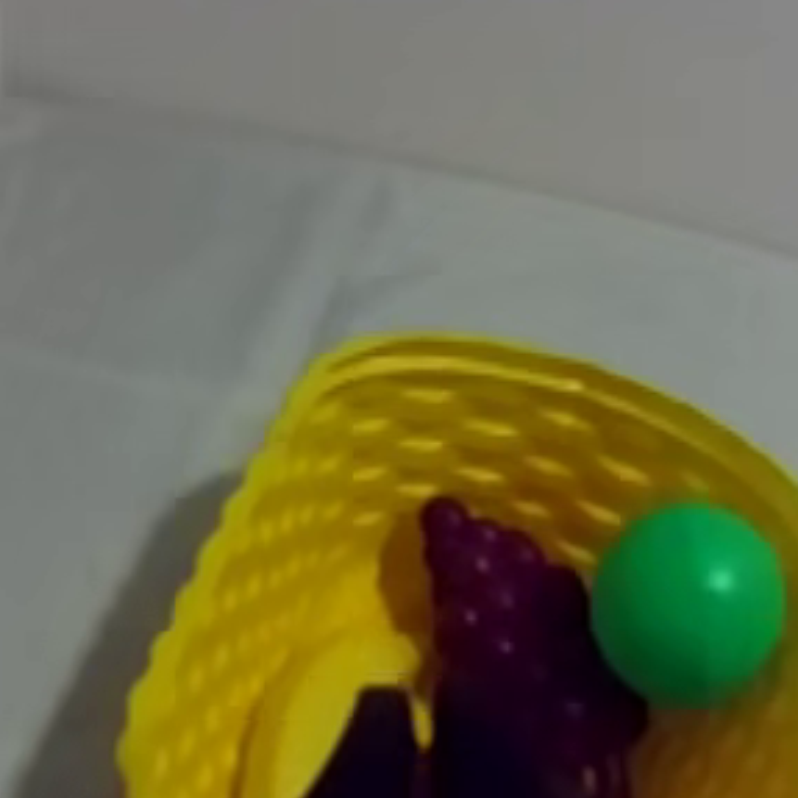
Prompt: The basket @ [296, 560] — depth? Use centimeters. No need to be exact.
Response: Around 38 centimeters

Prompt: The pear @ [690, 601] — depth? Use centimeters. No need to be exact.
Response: Around 33 centimeters

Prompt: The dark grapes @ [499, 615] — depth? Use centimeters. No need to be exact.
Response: Around 37 centimeters

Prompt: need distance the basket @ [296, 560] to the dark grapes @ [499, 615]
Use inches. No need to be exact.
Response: Around 3 inches

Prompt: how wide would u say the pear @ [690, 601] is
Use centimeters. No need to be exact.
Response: Around 6 centimeters

